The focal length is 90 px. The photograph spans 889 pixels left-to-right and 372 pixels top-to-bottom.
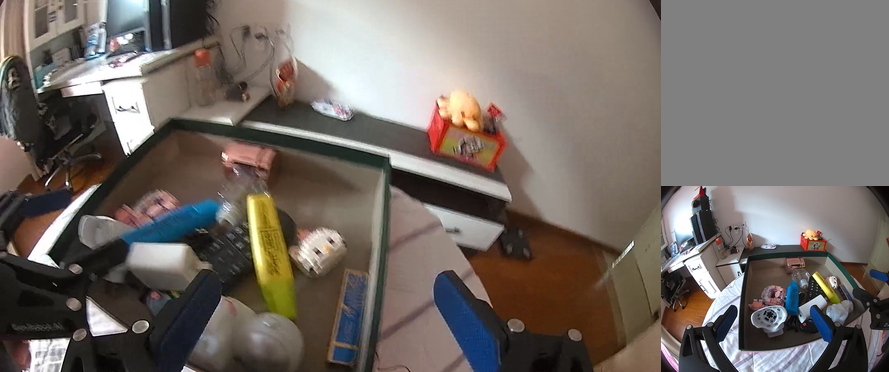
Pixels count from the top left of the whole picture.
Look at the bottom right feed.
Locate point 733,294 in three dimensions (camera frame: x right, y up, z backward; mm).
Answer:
(-104, -37, -214)

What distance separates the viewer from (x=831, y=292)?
6.80 inches

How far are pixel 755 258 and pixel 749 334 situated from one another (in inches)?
7.76

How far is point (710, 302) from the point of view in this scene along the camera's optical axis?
38.49 inches

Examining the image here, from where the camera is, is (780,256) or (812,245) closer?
(780,256)

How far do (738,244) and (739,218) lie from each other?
353mm

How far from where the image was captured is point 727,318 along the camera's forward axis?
8.0 cm

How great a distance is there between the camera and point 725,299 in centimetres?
20.2

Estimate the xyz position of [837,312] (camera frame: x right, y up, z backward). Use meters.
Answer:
(0.119, -0.058, -0.121)

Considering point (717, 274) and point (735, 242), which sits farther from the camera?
point (735, 242)

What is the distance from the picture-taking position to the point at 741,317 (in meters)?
0.125

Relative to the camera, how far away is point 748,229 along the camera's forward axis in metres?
0.957

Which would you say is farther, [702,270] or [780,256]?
[702,270]

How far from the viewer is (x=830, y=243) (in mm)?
1156

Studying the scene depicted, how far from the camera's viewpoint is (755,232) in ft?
3.278

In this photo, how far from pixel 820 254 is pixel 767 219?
0.941m

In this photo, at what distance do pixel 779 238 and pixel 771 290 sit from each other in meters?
1.079
